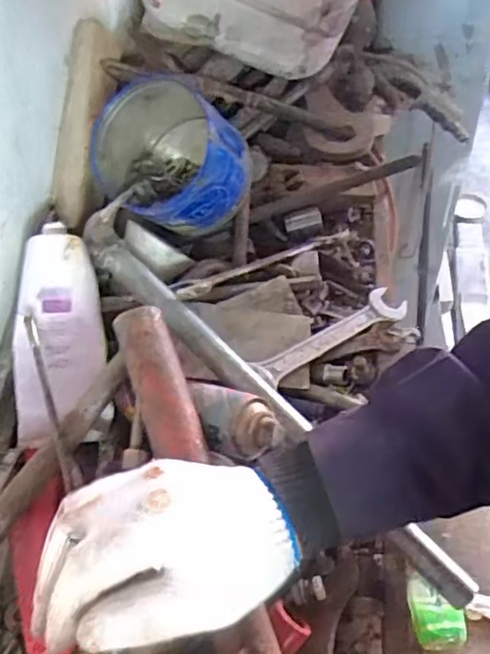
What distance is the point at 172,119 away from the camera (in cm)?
67.2

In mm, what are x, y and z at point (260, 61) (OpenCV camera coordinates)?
(18, -298, 697)

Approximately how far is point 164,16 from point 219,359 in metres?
0.399

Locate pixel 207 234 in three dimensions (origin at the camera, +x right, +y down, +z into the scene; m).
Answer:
(-0.041, -0.101, 0.685)

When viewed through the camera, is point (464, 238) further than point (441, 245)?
Yes

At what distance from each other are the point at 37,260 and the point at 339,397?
303 millimetres

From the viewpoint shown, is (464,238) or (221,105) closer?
(221,105)

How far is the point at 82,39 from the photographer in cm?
69.2

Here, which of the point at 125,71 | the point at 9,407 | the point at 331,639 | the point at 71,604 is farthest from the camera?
the point at 125,71

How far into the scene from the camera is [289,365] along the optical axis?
1.919 ft

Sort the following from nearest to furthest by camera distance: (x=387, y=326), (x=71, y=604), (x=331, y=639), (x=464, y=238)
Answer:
(x=71, y=604)
(x=331, y=639)
(x=387, y=326)
(x=464, y=238)

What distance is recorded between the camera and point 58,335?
1.831 ft

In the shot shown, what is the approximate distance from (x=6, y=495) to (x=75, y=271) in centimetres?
20.3

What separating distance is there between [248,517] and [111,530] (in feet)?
0.242

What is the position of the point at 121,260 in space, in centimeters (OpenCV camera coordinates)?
(-11.2, -6.1, 57.7)

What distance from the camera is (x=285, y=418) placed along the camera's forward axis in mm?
514

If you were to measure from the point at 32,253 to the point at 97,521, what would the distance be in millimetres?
305

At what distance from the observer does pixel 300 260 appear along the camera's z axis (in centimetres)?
65.6

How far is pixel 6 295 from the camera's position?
1.864ft

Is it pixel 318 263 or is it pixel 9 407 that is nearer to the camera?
pixel 9 407

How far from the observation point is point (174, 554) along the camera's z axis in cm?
32.6

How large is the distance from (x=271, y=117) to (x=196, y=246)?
0.186m

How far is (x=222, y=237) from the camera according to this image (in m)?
0.685
